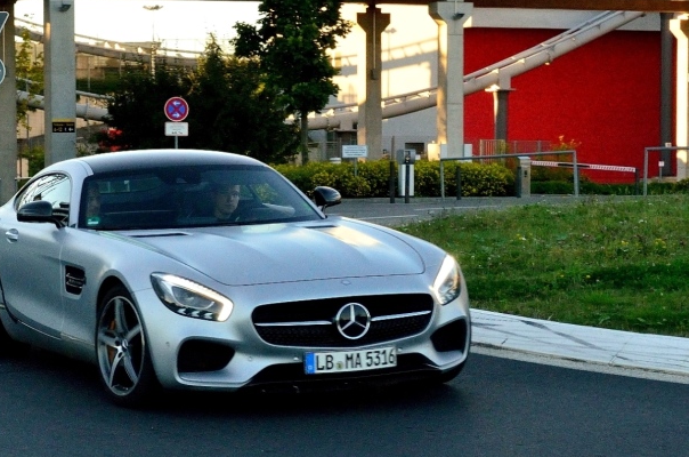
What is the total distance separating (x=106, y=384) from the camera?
9.79 metres

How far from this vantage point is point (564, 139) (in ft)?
248

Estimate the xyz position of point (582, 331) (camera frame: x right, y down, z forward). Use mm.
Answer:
(1646, 716, 12495)

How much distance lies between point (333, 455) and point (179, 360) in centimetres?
137

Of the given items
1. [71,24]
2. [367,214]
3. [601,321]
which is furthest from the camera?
[71,24]

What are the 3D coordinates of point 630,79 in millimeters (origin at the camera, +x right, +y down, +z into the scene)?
(12099, -6291, 77065)

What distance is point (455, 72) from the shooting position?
199 feet

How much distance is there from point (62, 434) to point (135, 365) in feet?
2.79

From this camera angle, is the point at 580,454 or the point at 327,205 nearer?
the point at 580,454

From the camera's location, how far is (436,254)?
1002 centimetres

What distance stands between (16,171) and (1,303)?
1681 inches

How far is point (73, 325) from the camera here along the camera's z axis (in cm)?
1027

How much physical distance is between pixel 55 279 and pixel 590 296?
16.8ft

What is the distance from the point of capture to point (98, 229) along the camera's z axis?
10458 mm

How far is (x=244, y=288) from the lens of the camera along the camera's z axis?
9.23 meters

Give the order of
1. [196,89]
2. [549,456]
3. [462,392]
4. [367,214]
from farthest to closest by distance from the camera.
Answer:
[196,89]
[367,214]
[462,392]
[549,456]

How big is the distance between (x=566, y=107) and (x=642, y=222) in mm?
56671

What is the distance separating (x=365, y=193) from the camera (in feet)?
146

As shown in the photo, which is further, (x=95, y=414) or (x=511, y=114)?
(x=511, y=114)

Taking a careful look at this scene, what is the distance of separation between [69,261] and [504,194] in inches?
1427

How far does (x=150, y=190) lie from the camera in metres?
10.7

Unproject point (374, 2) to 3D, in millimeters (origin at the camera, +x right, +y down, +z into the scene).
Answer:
(1002, -7527, 60623)

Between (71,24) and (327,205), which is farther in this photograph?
(71,24)
